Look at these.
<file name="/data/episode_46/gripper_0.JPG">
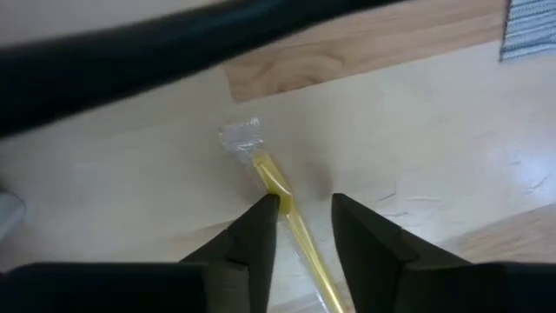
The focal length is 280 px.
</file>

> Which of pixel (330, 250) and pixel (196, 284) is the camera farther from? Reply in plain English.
Farther: pixel (330, 250)
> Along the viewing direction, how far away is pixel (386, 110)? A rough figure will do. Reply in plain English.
It's roughly 4 in from the lens.
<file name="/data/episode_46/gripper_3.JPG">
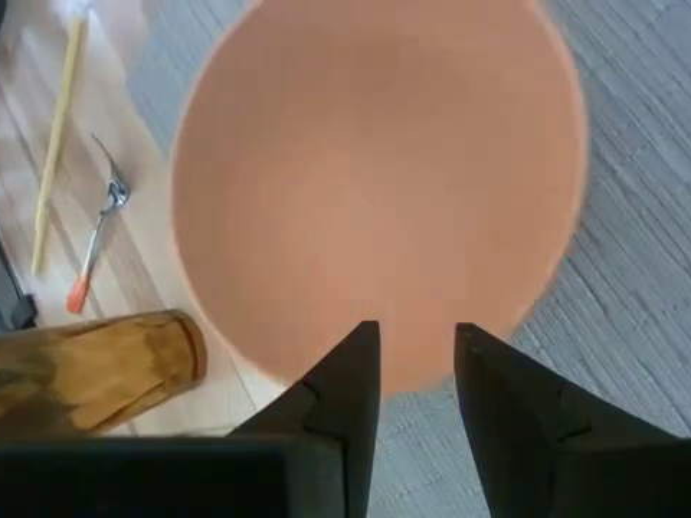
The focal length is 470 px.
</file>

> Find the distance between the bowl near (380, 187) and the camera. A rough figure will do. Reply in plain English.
Roughly 9 in.
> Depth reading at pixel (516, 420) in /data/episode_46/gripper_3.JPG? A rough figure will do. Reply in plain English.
3 in, roughly.
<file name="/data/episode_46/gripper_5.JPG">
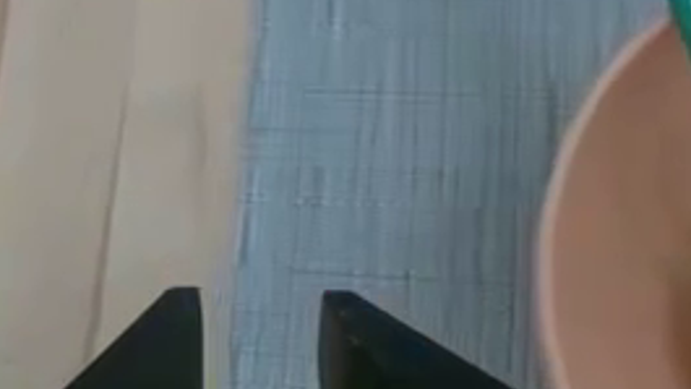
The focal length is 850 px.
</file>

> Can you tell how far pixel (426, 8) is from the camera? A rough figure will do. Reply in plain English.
Pixel (426, 8) sits about 11 in away.
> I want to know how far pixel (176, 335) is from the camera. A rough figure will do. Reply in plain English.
Looks like 4 in.
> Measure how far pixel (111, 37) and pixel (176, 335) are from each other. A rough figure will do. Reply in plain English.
~8 in
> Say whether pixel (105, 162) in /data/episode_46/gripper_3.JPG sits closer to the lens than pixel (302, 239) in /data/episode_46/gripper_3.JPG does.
No.
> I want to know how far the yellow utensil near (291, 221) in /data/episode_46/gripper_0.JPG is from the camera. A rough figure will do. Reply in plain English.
It's 4 in away.
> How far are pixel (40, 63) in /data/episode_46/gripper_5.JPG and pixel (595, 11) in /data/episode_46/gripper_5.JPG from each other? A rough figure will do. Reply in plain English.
It comes to 7 in.
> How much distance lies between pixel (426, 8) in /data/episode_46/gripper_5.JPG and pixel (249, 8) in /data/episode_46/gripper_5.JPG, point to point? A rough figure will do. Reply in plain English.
2 in or so.
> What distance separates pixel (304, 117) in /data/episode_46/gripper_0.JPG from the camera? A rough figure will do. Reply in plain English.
About 4 in.
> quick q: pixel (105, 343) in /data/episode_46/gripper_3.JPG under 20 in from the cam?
Yes.
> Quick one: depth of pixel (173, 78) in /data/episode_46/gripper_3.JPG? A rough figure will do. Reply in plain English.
14 in, roughly.
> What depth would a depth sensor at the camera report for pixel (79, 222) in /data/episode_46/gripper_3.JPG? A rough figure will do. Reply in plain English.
The camera is 18 in from pixel (79, 222) in /data/episode_46/gripper_3.JPG.
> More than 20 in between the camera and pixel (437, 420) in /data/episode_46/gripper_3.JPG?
No.
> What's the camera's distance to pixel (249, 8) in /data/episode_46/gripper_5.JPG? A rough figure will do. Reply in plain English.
It's about 11 in away.
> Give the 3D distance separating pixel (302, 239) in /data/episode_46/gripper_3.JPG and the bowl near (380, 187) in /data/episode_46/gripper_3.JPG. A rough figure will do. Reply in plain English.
Looks like 2 in.
